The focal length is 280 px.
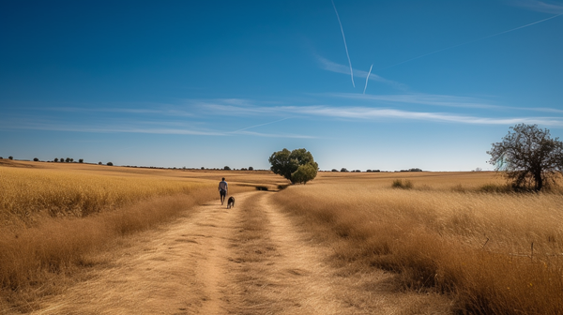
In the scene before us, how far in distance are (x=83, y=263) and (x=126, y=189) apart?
1225 cm

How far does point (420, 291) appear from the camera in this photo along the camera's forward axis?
4902 millimetres

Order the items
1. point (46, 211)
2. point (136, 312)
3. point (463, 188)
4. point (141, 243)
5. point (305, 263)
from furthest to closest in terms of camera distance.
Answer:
point (463, 188)
point (46, 211)
point (141, 243)
point (305, 263)
point (136, 312)

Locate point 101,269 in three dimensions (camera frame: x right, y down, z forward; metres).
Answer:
(-3.81, 2.38, 6.02)

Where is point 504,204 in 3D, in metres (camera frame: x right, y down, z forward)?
(8.20, 1.74, 10.42)

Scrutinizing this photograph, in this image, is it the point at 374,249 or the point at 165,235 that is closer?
the point at 374,249

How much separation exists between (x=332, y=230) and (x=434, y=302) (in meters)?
5.97

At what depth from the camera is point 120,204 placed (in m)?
15.1

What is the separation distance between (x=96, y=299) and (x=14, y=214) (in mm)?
8117

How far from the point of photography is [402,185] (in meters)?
39.3

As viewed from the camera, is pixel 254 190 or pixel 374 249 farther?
pixel 254 190

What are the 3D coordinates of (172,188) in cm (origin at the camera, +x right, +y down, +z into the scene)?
(-972, 279, 2519)

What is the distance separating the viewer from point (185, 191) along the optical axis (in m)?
26.5

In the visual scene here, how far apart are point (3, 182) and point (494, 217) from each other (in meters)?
19.1

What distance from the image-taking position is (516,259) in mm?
4777

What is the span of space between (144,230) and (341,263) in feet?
24.2

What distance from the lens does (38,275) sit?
5160 mm

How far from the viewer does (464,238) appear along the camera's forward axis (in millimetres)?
7238

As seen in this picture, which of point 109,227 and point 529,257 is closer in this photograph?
point 529,257

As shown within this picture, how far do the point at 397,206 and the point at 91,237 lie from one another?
36.6 ft

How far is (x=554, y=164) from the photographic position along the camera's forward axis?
22875 millimetres

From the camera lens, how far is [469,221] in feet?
28.3

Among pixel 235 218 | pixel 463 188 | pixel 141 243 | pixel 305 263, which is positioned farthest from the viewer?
pixel 463 188
